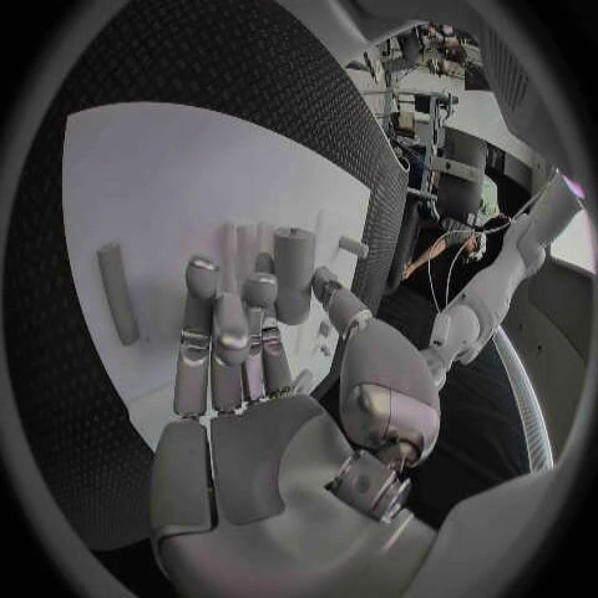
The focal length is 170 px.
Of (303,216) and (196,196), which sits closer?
(196,196)

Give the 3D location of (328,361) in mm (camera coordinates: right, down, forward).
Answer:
(85, 130, 402)

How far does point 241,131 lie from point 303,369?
29.7cm

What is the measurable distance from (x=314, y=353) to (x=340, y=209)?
0.688 feet

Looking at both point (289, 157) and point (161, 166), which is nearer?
point (161, 166)

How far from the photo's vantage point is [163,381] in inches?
4.34

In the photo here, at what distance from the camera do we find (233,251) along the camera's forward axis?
126mm

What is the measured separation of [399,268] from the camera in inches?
49.62

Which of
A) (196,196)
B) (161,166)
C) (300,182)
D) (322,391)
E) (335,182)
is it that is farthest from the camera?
(322,391)

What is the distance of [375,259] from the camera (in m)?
0.440

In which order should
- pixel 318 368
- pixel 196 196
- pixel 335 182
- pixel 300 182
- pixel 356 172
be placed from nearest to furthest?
pixel 196 196 < pixel 300 182 < pixel 335 182 < pixel 356 172 < pixel 318 368

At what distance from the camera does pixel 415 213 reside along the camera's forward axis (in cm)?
110.3

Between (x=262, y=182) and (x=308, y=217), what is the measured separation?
6.8 cm

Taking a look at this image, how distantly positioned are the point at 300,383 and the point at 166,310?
0.795 ft

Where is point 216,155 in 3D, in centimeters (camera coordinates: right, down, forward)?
(-5.4, -7.9, 9.2)

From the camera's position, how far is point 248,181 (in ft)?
0.380

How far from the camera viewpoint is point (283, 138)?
12.2 cm

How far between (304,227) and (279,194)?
0.046 m

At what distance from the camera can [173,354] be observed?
113mm

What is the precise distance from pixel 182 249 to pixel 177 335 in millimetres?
55

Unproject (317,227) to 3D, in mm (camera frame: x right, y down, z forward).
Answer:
(27, -67, 192)

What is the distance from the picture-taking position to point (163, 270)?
0.092 metres

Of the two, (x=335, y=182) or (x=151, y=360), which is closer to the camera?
(x=151, y=360)
